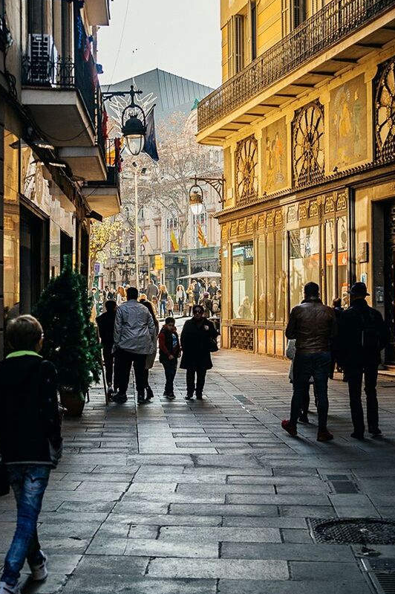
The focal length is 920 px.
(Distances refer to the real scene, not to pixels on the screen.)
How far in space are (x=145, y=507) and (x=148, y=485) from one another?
32.8 inches

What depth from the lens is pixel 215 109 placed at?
27458 mm

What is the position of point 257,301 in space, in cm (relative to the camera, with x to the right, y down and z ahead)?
(172, 13, 2635)

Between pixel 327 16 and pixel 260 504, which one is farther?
pixel 327 16

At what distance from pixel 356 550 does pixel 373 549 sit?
0.38 feet

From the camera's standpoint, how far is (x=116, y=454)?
9.50m

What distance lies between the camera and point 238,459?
9231mm

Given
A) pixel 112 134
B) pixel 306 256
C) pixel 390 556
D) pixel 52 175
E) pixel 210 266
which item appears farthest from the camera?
pixel 210 266

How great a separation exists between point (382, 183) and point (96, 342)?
775cm

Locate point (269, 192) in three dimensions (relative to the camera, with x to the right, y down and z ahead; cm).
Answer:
(197, -288, 2521)

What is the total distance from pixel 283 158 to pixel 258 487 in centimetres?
1712

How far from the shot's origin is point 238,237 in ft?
91.8

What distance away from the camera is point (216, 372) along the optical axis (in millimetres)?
20486

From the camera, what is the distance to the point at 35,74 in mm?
11912

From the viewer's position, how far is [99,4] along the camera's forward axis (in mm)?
22211

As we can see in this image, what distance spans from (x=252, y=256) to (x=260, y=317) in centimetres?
192

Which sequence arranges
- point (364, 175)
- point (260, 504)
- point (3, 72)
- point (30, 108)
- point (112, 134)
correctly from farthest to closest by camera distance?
point (112, 134) > point (364, 175) > point (30, 108) > point (3, 72) > point (260, 504)

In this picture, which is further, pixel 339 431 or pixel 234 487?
pixel 339 431

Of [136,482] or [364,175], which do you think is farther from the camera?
[364,175]

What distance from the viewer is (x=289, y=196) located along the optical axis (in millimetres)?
23454

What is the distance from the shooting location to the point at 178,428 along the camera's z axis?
37.6 feet

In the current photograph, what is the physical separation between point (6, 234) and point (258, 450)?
368 centimetres

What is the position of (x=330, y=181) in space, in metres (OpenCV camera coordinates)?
(2.99, -2.59, 20.63)
